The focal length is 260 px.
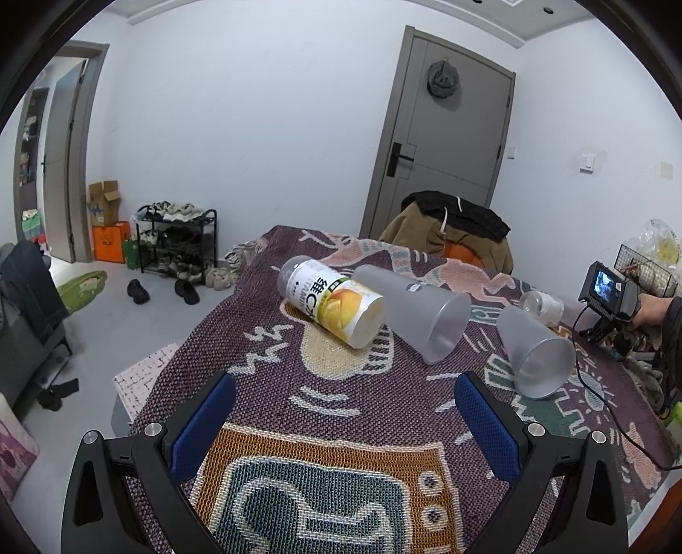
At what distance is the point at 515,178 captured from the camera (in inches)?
51.66

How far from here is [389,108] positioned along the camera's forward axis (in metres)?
1.327

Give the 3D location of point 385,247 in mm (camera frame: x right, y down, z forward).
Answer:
(81, -95, 500)

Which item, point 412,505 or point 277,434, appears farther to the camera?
point 277,434

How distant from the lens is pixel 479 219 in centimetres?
100.9

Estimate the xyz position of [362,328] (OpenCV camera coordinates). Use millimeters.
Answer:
(19, 33, 263)

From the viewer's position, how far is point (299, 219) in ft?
5.542

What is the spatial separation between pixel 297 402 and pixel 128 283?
198.5 cm

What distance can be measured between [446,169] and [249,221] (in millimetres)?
1386

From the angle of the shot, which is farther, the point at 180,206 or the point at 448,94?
the point at 180,206

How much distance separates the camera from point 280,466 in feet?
0.481

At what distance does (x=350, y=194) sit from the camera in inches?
63.67

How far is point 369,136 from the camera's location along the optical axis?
4.688ft

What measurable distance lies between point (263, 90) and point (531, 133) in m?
1.726

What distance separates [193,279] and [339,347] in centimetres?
163.7

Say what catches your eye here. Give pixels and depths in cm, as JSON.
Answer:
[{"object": "orange label", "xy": [333, 307], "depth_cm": 26.2}]

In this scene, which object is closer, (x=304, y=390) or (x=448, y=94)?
(x=304, y=390)

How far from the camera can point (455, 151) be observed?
1456 mm
